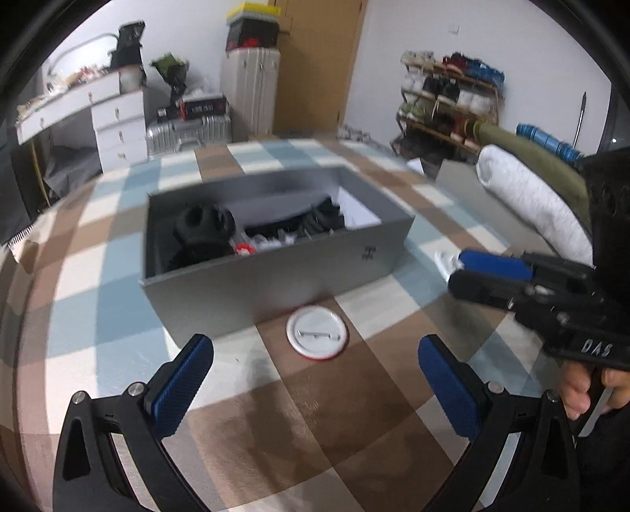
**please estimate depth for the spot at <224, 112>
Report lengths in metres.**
1.012 m

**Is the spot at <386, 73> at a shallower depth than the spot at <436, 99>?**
No

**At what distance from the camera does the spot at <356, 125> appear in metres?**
2.003 m

